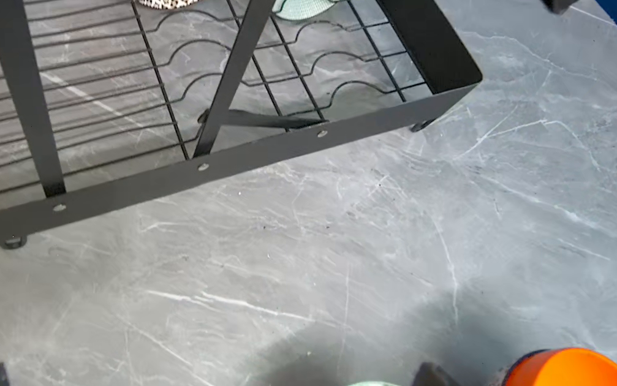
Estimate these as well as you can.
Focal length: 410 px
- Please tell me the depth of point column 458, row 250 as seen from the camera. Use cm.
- Depth: 40.2 centimetres.
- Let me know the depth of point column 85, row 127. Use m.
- I'd say 0.302 metres.
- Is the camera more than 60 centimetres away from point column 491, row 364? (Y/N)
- N
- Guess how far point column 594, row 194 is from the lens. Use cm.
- That's 48.9 centimetres.
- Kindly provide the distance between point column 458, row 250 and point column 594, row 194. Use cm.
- Around 18.1 centimetres.
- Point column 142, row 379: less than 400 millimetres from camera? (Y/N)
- Y
